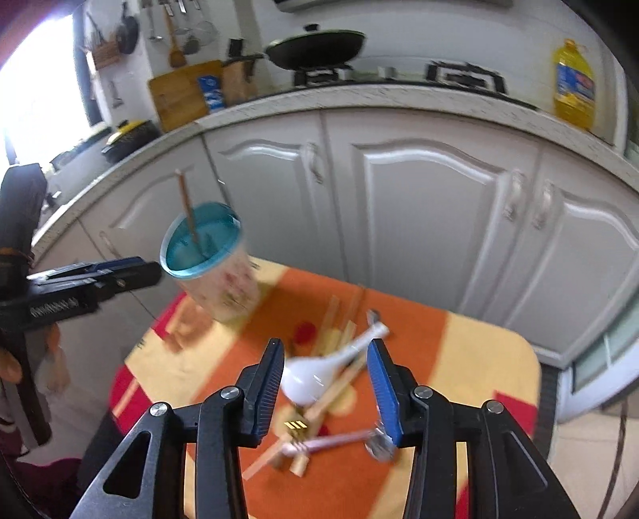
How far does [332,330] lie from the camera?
315 millimetres

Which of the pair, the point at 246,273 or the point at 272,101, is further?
the point at 272,101

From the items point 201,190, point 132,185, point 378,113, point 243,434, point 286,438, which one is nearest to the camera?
point 243,434

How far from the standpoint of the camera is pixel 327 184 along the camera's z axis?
0.573 metres

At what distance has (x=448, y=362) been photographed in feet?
0.835

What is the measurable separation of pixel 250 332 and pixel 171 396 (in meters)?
0.155

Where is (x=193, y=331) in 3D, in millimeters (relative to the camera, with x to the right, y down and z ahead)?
(-203, 77, 349)

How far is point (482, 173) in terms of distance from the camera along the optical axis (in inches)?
14.14

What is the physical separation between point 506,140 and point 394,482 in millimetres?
524

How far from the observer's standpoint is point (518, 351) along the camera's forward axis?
0.237m

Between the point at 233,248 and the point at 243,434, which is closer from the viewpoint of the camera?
the point at 243,434

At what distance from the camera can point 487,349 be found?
0.825 ft

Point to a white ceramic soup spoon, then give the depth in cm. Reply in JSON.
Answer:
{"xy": [320, 371], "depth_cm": 26.0}

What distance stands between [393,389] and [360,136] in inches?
19.52

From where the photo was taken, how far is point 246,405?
73 millimetres

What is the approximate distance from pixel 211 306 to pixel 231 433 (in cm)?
28.3

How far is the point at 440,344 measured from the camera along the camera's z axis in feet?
0.894

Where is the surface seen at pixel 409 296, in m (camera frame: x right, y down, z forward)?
(0.267, 0.041, 0.711)

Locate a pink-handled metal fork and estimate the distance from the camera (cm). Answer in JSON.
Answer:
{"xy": [340, 441], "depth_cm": 21.5}
